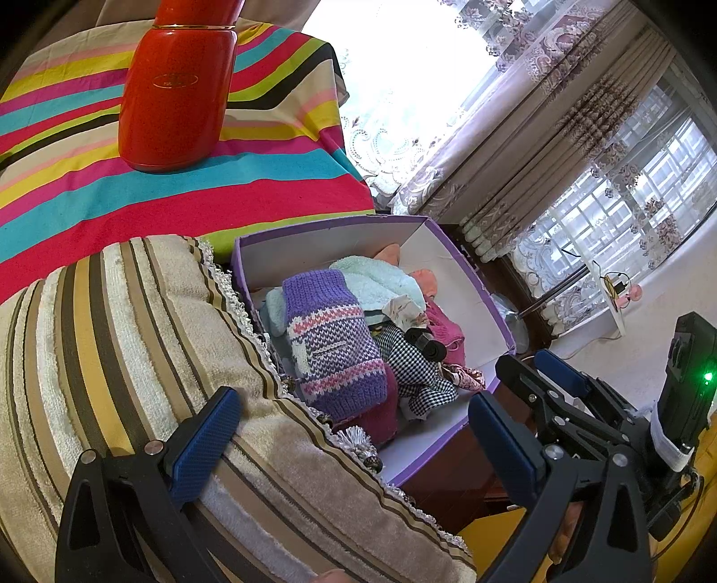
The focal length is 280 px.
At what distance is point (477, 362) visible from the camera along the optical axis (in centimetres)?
38.8

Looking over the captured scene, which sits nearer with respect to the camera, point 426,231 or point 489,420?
point 489,420

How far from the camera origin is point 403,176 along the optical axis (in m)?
1.243

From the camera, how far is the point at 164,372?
9.3 cm

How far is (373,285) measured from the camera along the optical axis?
0.313 metres

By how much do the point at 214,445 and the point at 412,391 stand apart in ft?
0.764

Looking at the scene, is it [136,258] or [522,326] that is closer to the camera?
[136,258]

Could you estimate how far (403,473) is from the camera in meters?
0.189

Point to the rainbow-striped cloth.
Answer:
(67, 189)

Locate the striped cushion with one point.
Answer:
(112, 341)

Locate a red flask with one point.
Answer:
(179, 90)

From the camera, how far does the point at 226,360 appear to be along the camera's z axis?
0.118 metres

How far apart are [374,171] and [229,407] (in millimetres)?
1302

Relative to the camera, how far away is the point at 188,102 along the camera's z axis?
17.5cm

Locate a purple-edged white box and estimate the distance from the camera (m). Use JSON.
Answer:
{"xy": [466, 287], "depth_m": 0.391}

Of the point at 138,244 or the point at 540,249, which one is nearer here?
the point at 138,244

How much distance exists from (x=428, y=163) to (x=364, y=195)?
93.9cm

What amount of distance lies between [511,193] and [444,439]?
1.642 metres

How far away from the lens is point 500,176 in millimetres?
1279

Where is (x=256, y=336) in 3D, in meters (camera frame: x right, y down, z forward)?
(-0.058, 0.017, 0.159)

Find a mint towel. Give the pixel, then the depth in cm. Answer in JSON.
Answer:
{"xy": [381, 278], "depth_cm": 33.2}

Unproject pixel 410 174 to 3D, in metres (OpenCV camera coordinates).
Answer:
(0.280, -0.651, 1.202)

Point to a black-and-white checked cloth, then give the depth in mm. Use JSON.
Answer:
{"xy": [412, 363], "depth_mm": 285}
